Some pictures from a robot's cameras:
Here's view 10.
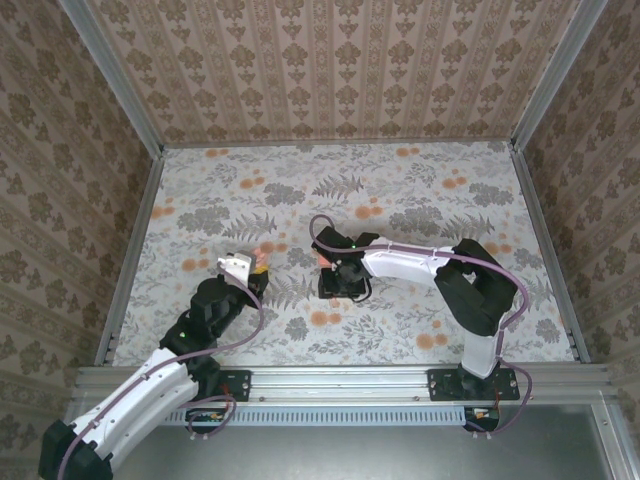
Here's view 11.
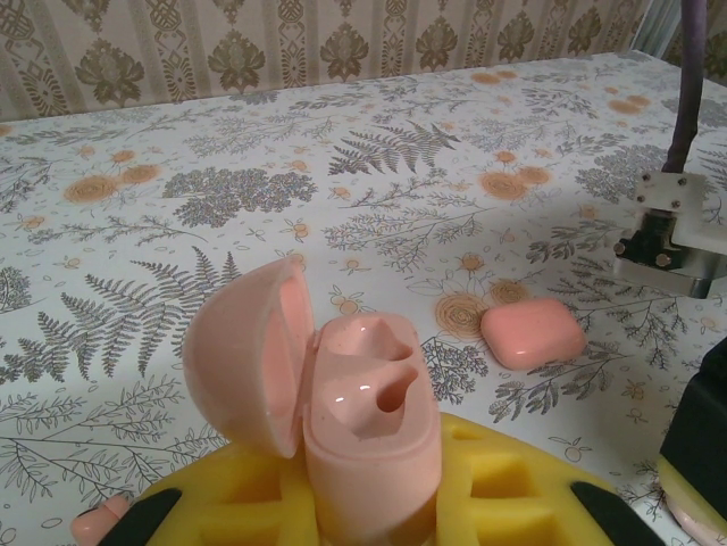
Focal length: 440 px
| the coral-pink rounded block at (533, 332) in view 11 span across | 59 mm |
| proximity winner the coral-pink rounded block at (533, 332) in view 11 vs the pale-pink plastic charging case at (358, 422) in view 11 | the pale-pink plastic charging case |
